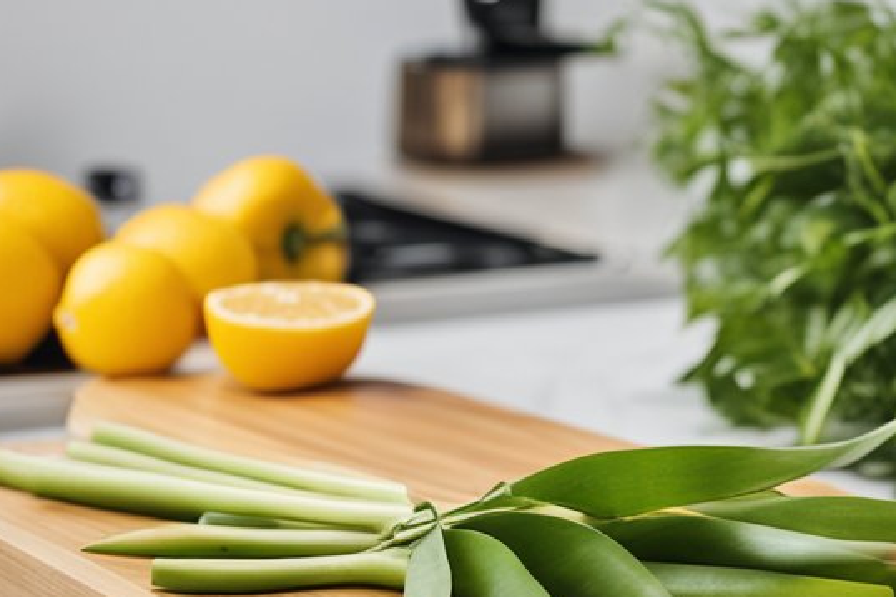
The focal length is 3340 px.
<question>Depth reading at the halved lemon at pixel (286, 331)? Tell me briefly.</question>
<answer>Roughly 1.30m.</answer>
<question>Compare the point at (529, 290) with the green herb plant at pixel (526, 541): which one is closer to the camera? Tell me briefly.</question>
<answer>Looks like the green herb plant at pixel (526, 541).</answer>
<question>Which is nearer to the camera, would you say: the point at (850, 246) or the point at (323, 574)? Tell me briefly.</question>
<answer>The closer one is the point at (323, 574).</answer>
<question>What distance is the point at (90, 310) from the camera at? Tell me briefly.</question>
<answer>It's 1.34m away.</answer>
